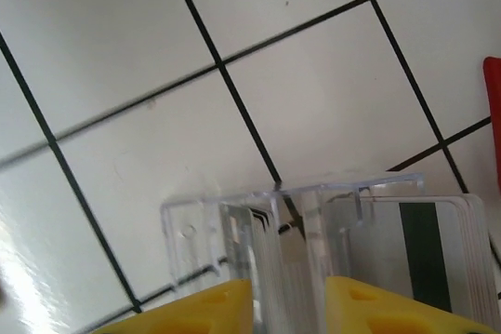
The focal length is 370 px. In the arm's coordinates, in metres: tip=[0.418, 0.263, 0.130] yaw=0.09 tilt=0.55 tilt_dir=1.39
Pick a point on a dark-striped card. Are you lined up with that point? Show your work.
Dark-striped card: at (431, 251)
Going straight down, the gripper lands at: (271, 266)
Offset right in the image ≈ 0.043 m
Offset up in the image ≈ 0.008 m
Image right, in the arm's axes = (cos(yaw), sin(yaw)) = (cos(0.09), sin(0.09)) = (0.996, 0.090)
Image up, in the arm's axes = (-sin(yaw), cos(yaw)) = (-0.090, 0.996)
Move = offset right · image right + offset up · image up = 0.043 · (0.996, 0.090) + 0.008 · (-0.090, 0.996) = (0.042, 0.012) m
New position = tip + move = (0.418, 0.263) + (0.042, 0.012) = (0.460, 0.275) m
Distance to move = √(0.042² + 0.012²) = 0.044 m
Lined up (within 0.02 m)? 0.044 ≥ 0.02, so no
